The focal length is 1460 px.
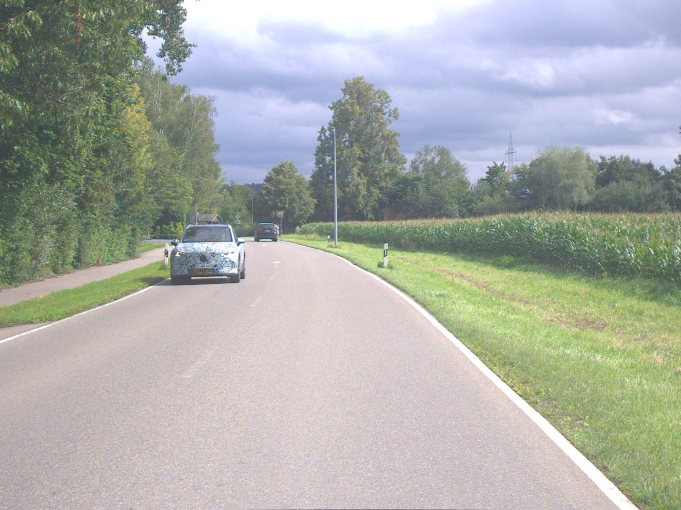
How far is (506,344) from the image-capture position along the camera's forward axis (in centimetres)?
1832

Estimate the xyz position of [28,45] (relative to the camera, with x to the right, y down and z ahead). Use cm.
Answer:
(-720, -480, 3373)

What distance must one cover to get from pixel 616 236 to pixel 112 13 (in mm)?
19360

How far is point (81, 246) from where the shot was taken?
192 ft

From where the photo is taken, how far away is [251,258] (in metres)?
40.5

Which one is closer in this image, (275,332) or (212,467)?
(212,467)

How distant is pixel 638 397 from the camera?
12934mm

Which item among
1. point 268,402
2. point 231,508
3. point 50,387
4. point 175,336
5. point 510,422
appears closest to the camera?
point 231,508

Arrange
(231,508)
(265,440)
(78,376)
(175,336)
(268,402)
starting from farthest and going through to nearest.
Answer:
(175,336)
(78,376)
(268,402)
(265,440)
(231,508)

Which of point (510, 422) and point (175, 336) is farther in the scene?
point (175, 336)

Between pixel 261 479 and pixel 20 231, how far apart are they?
3679 cm

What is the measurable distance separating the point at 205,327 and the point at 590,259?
94.4 feet

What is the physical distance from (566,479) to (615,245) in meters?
36.5

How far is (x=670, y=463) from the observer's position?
9.37m

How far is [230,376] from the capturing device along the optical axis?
14.8 metres

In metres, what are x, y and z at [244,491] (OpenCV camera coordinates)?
(-0.55, 1.35, 8.39)

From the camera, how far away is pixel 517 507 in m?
8.00

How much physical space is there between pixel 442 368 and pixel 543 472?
687 cm

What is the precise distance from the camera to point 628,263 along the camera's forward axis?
42.6 meters

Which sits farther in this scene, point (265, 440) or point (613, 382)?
point (613, 382)

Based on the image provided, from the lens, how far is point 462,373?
15084 millimetres

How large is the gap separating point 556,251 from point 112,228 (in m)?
22.4

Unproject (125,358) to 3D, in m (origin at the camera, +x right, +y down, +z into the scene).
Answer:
(-2.52, 1.21, 17.14)
